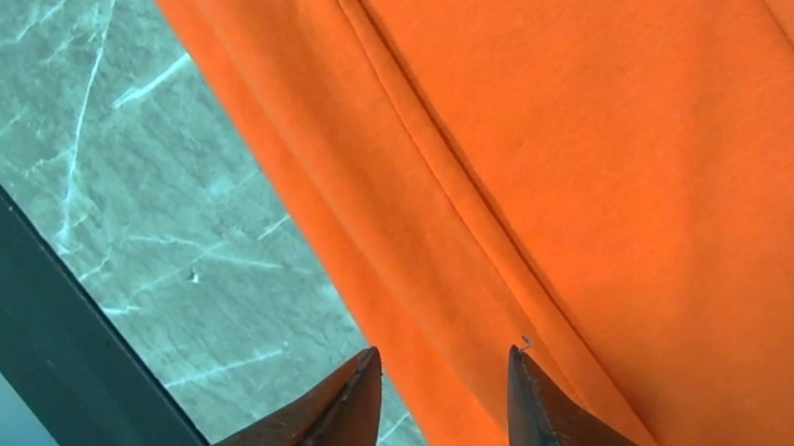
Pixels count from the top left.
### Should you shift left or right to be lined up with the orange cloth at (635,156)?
Right.

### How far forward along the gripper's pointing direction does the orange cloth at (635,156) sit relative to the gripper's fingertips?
About 5.7 centimetres.

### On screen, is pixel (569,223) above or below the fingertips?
Above.

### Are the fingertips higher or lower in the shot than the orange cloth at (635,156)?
Lower.

